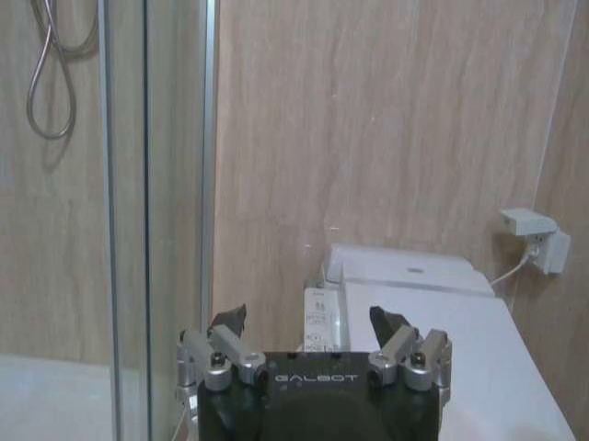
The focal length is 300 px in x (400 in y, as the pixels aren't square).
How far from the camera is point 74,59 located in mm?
921

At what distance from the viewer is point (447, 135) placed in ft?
3.139

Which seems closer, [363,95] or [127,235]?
[127,235]

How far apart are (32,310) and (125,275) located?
708 millimetres

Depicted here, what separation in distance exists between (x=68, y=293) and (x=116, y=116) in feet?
2.415

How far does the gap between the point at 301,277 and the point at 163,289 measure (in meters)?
0.448

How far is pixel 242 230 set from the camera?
1002mm

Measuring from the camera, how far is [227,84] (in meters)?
0.948

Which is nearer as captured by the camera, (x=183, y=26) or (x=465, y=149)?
(x=183, y=26)

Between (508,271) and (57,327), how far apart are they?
5.122ft

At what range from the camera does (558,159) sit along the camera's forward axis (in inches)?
36.11

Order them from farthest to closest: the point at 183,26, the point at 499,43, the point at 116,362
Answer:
the point at 499,43, the point at 183,26, the point at 116,362

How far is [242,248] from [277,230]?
12.8cm

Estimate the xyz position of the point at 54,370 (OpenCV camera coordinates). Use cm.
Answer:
(-82.9, 37.1, 101.1)

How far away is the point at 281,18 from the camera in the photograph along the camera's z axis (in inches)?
36.28

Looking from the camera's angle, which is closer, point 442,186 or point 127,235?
point 127,235

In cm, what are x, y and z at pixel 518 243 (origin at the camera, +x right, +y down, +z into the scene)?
(74.4, 4.5, 100.6)

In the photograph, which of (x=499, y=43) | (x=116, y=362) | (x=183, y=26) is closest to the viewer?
(x=116, y=362)

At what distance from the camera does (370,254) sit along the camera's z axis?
2.769ft

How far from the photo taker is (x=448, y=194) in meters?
0.988

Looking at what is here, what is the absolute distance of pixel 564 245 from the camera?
864 mm

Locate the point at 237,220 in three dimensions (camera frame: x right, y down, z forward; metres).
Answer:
(-0.202, -0.013, 0.997)

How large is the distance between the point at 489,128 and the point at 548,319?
481 mm
